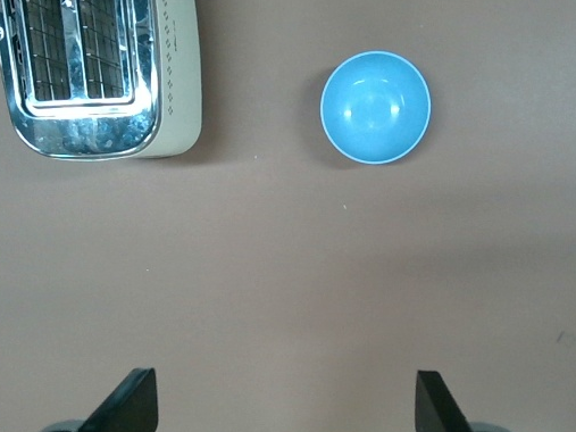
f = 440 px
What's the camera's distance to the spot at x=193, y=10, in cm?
55.5
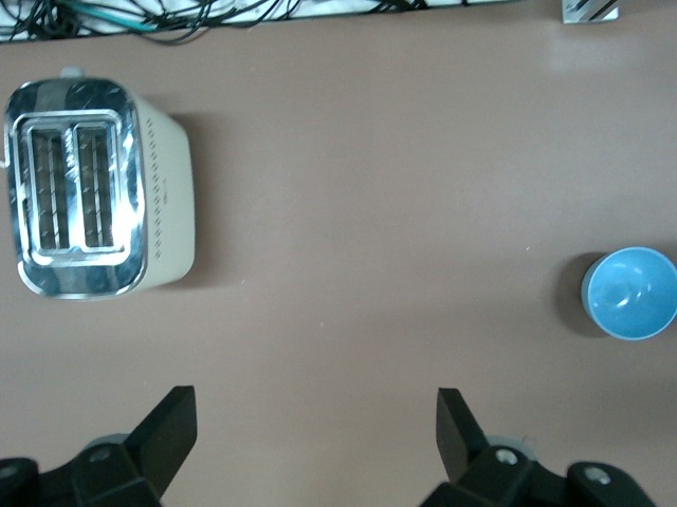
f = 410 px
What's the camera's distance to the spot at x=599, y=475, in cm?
9.4
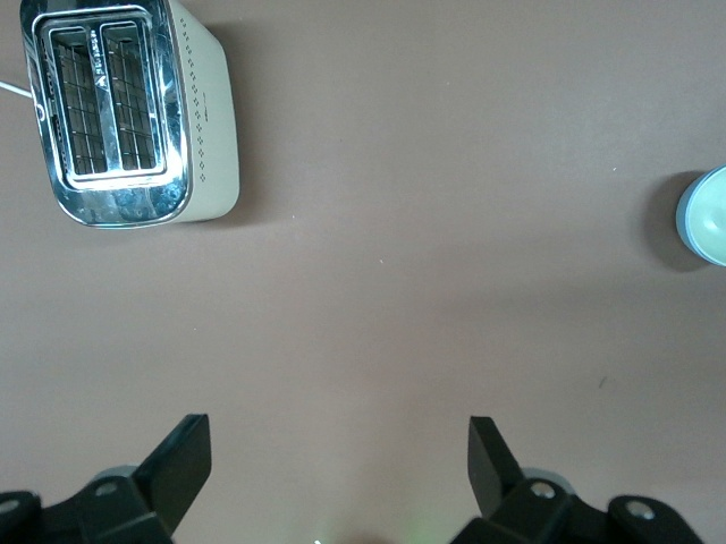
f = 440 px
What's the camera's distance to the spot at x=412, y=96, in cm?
58.6
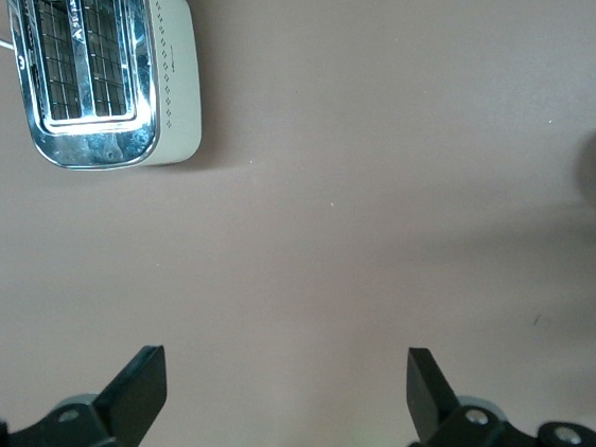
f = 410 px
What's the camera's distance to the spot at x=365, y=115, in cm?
59.9
